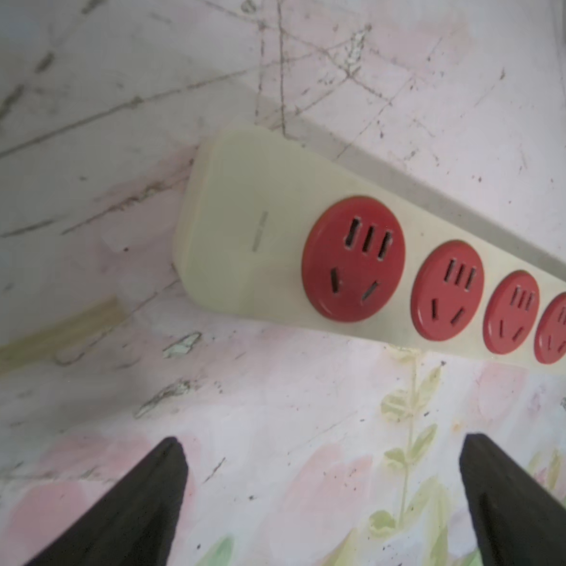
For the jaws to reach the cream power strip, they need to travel 7 mm left, 53 mm up and 21 mm forward.
